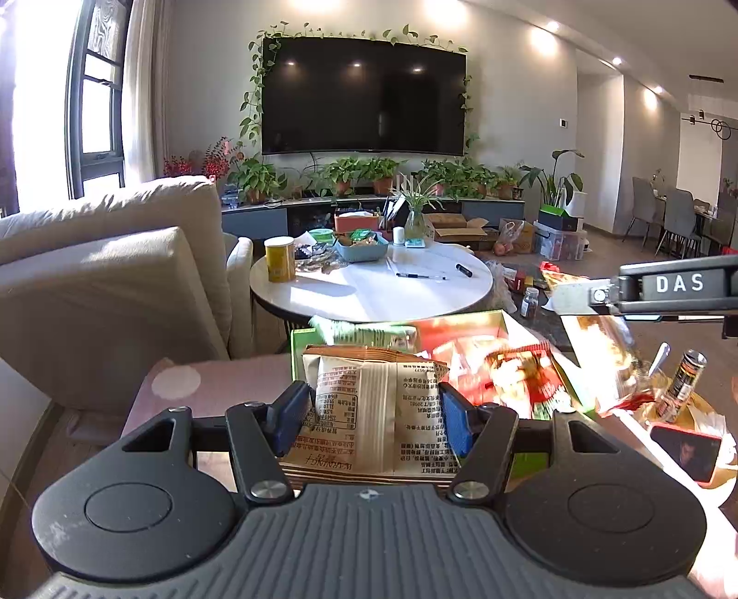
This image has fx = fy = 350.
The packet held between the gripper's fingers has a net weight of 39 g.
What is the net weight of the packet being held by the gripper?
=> 39 g
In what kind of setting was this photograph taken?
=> A living room
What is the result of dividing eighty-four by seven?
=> Eighty-four divided by seven is twelve.
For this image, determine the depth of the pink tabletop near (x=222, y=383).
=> The pink tabletop near (x=222, y=383) sits 15.7 in from the camera.
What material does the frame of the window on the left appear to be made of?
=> The window frame appears to be made of dark metal.
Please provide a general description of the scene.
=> A black gripper with blue pads holds a beige packet in front of an open box containing colourful packages. Behind it are a light-coloured armchair and a round white table with assorted items on it. A large dark television framed by trailing green vines hangs on the far wall, above a row of potted plants.
